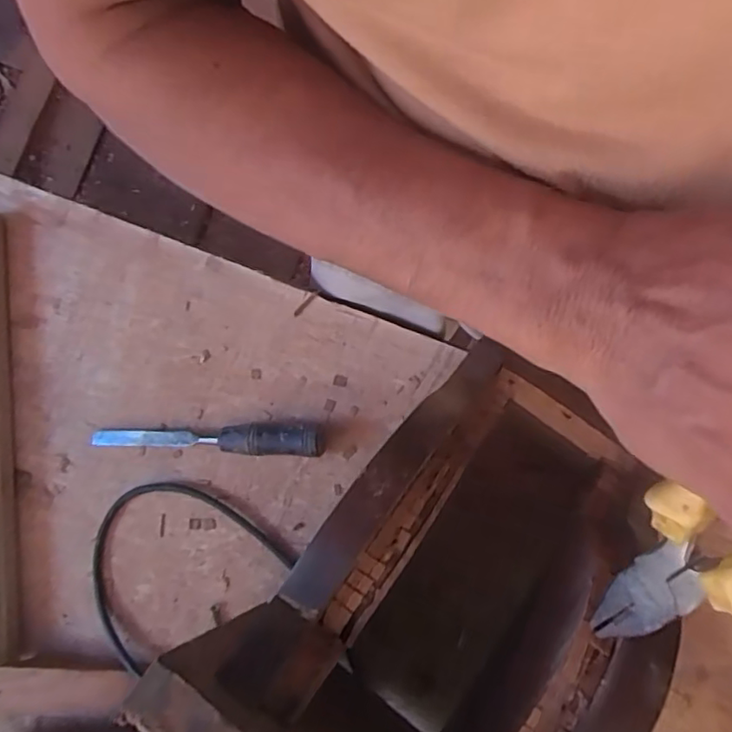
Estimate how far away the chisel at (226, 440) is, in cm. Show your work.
Edge pixels: (90, 438), (323, 438)
Real span ≈ 19.7 cm
Span in pixels = 323 − 90 = 233 px
Focal length ≈ 630 px
Depth = focal length × real span / span in pixels = 630 × 19.7 / 233 = 53.3 cm
